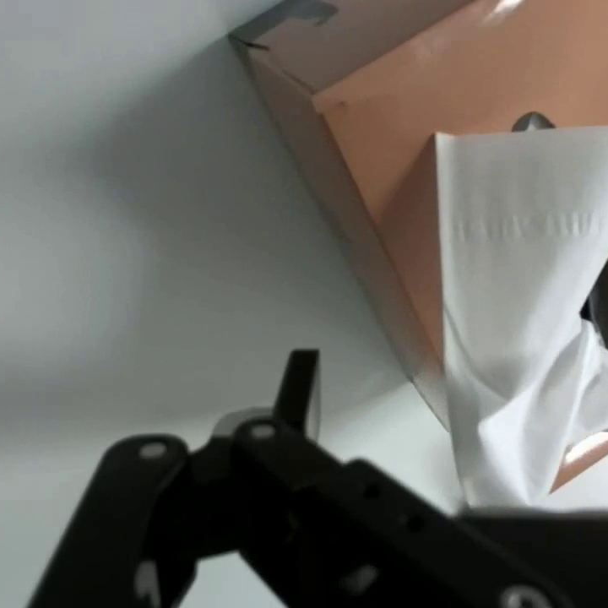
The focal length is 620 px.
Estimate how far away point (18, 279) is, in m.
0.276
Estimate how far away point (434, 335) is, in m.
0.222
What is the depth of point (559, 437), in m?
0.207
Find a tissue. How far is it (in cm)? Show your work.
Position in the image: (530, 252)
Edges: (538, 128), (548, 492)
Apparent span = sqrt((548 - 538)^2 + (492 - 128)^2) = 364 px
Physical span ≈ 11.4 cm
Depth = focal length * physical span / apparent span = 620 * 11.4 / 364 = 19.4 cm
